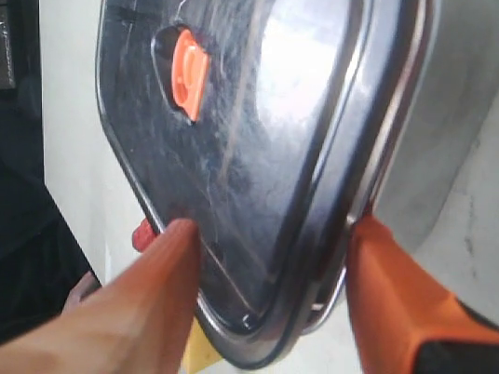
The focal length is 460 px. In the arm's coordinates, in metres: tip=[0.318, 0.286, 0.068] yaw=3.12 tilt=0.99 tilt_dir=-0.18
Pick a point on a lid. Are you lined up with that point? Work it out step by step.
Lid: pixel (255, 43)
Where the gripper would land if lowered vertically: (276, 253)
Gap right in the image: about -0.020 m
Gap up in the image: about 0.053 m
Image right, in the arm's axes = (cos(yaw), sin(yaw)) = (cos(3.12), sin(3.12)) = (-1.000, 0.022)
Image up, in the arm's axes = (-sin(yaw), cos(yaw)) = (-0.022, -1.000)
Move = gap right * image right + gap up * image up = -0.020 * (-1.000, 0.022) + 0.053 * (-0.022, -1.000) = (0.019, -0.053) m
Goal = tip + move = (0.318, 0.286) + (0.019, -0.053) = (0.337, 0.233) m
Length of the move = sqrt(0.019^2 + (-0.053)^2) = 0.056 m
Lined up (within 0.02 m)? 0.056 >= 0.02, so no
